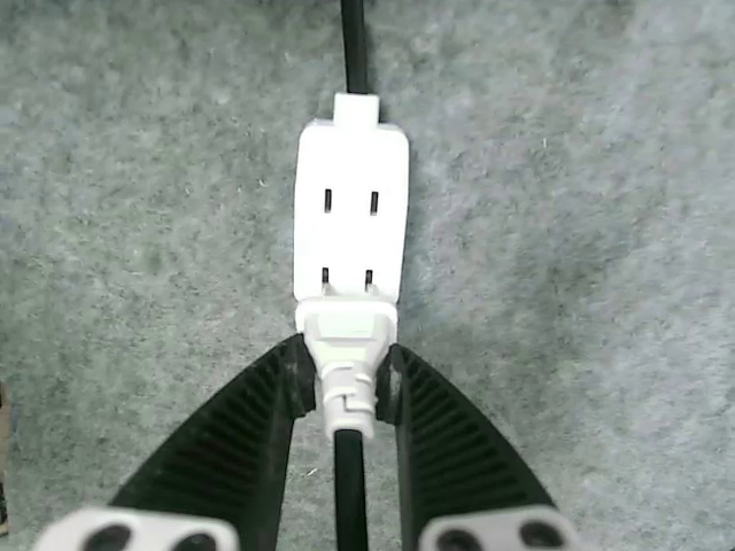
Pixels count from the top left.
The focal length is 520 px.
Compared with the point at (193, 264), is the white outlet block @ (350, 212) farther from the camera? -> No
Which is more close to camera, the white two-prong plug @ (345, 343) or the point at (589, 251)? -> white two-prong plug @ (345, 343)
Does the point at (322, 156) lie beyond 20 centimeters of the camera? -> No
